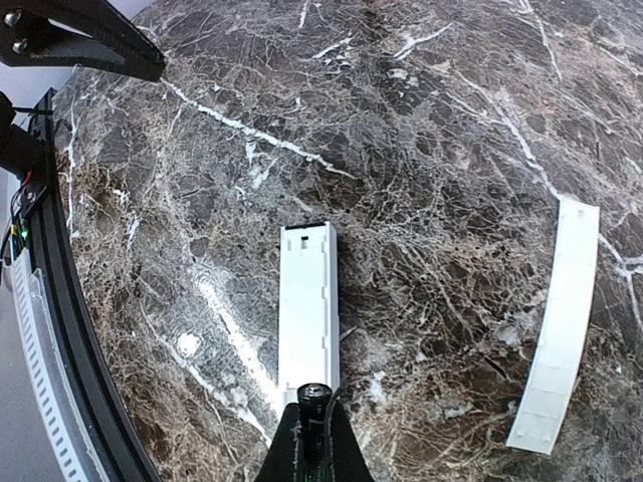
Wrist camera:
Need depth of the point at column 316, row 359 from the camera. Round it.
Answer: Measured from the camera, the point at column 316, row 359 is 17cm away.
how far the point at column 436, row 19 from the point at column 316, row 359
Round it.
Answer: The segment joining the point at column 436, row 19 and the point at column 316, row 359 has a length of 29cm.
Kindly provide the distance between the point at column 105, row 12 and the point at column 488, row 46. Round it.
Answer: The distance separating the point at column 105, row 12 and the point at column 488, row 46 is roughly 27cm.
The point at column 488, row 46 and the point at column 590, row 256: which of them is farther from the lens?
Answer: Out of the point at column 488, row 46 and the point at column 590, row 256, the one further from the camera is the point at column 488, row 46.
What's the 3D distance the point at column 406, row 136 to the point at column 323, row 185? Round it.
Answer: The distance of the point at column 406, row 136 from the point at column 323, row 185 is about 7cm.
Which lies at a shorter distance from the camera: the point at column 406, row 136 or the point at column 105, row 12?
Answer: Between the point at column 406, row 136 and the point at column 105, row 12, the one closer to the camera is the point at column 105, row 12.
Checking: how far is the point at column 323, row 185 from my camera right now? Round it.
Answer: The distance from the camera to the point at column 323, row 185 comes out to 23cm.
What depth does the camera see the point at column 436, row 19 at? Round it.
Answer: Looking through the camera, the point at column 436, row 19 is about 25cm away.
